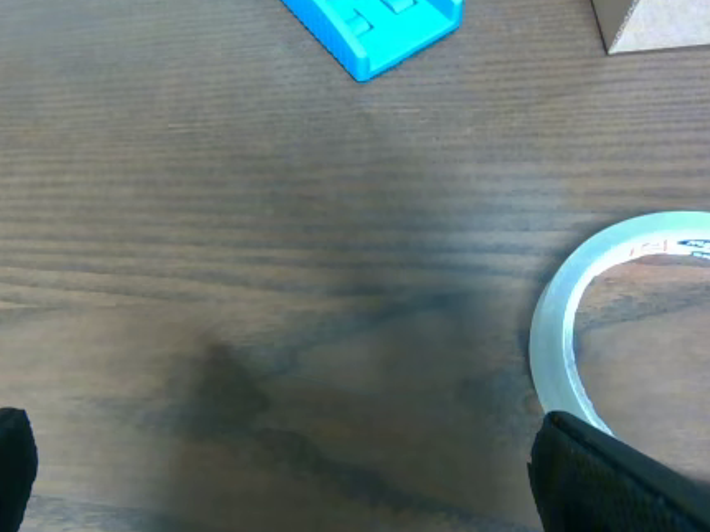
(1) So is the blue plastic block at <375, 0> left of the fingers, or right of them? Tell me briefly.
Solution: I'd say right.
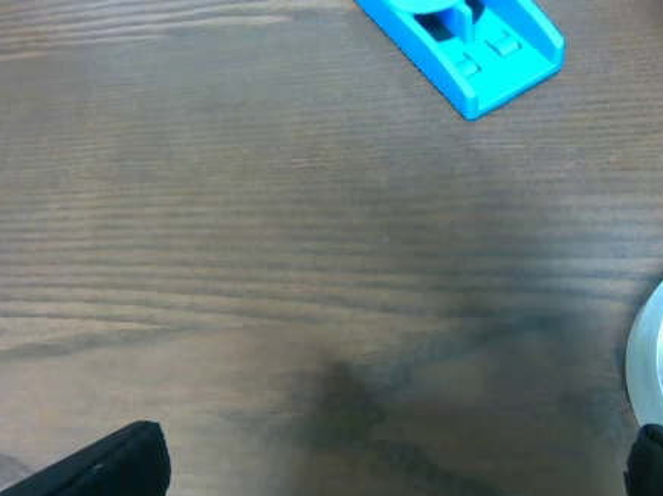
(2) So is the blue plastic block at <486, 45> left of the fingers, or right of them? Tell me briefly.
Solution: I'd say right.
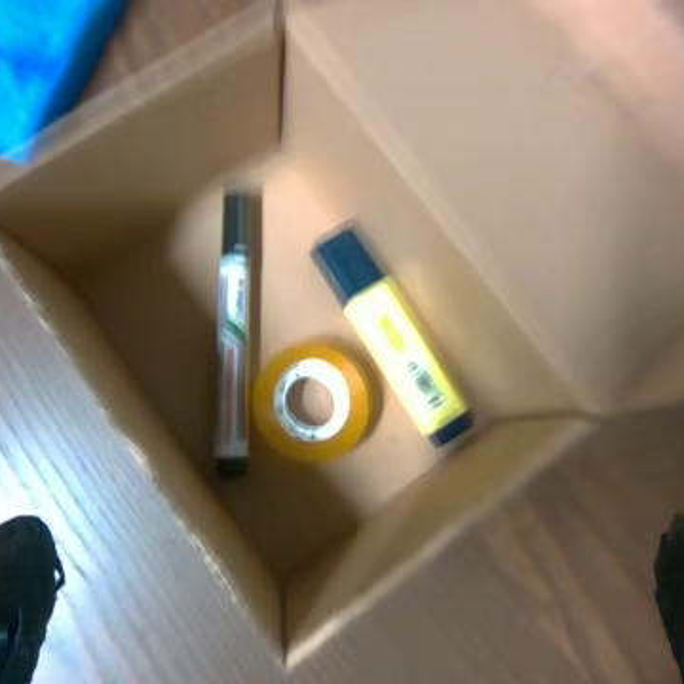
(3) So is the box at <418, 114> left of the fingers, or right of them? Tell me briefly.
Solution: I'd say right.
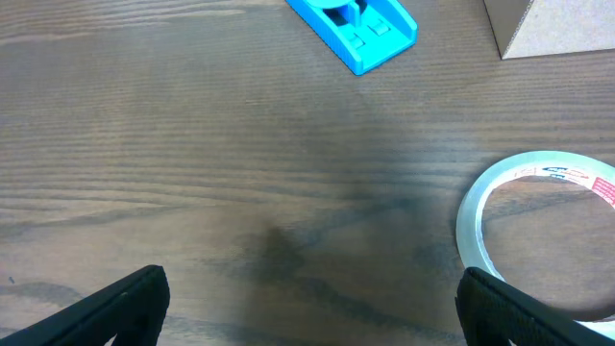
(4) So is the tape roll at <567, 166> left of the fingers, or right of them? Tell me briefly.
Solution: I'd say right.
